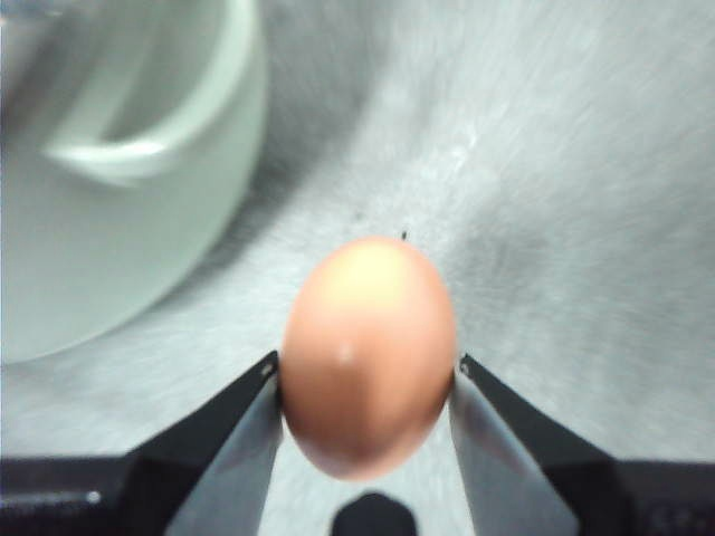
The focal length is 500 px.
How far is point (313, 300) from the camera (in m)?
0.112
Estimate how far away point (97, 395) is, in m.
0.246
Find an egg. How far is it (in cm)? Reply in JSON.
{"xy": [369, 352], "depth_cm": 10.3}
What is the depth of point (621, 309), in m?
0.229
